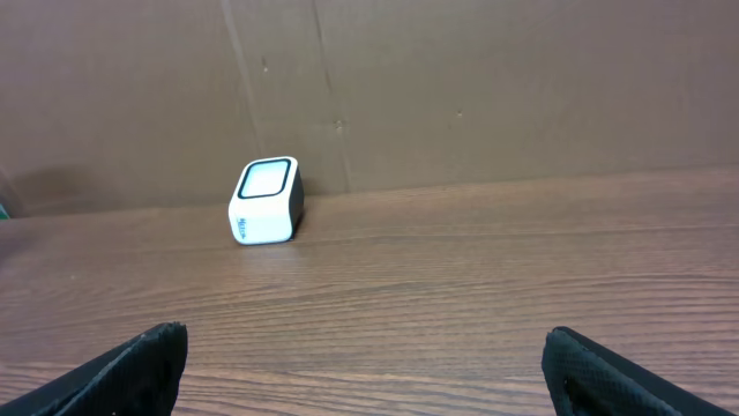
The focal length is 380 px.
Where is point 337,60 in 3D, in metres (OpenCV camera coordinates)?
(-0.043, -0.216, 0.553)

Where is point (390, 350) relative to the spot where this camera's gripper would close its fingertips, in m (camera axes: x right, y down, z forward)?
(0.021, 0.090, 0.229)

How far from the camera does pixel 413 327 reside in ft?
1.125

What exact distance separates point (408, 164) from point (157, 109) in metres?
0.446

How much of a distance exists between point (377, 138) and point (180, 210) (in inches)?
15.66

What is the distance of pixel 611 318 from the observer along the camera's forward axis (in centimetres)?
31.3

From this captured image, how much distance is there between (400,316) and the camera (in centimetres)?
36.0

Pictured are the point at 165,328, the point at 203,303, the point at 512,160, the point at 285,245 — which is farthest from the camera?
the point at 512,160

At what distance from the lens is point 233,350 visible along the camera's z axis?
1.166ft

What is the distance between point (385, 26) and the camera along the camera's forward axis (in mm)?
518

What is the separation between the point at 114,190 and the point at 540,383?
2.680 ft

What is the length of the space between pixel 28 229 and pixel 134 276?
446 mm

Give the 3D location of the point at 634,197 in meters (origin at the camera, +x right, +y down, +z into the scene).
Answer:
(0.344, -0.012, 0.477)

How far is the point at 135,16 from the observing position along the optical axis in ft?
1.911

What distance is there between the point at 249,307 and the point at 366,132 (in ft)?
1.051

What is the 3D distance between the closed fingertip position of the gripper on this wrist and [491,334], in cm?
26.1

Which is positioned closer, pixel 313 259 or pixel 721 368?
pixel 721 368

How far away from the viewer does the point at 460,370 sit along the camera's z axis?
0.294 metres

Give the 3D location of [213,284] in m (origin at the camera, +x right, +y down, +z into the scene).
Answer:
(-0.190, 0.097, 0.462)

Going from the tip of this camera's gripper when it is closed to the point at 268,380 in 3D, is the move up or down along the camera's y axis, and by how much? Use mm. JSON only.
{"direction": "down", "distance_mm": 113}

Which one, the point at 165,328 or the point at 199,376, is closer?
the point at 165,328

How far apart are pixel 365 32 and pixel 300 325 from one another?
0.400m

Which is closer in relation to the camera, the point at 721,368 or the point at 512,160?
the point at 721,368

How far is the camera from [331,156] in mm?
625

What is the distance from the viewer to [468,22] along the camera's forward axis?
0.496m

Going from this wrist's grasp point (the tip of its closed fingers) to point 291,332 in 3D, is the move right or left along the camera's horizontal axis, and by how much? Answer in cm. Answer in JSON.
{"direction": "left", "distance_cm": 7.3}

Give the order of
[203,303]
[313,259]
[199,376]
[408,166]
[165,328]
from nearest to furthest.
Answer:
[165,328]
[199,376]
[203,303]
[313,259]
[408,166]
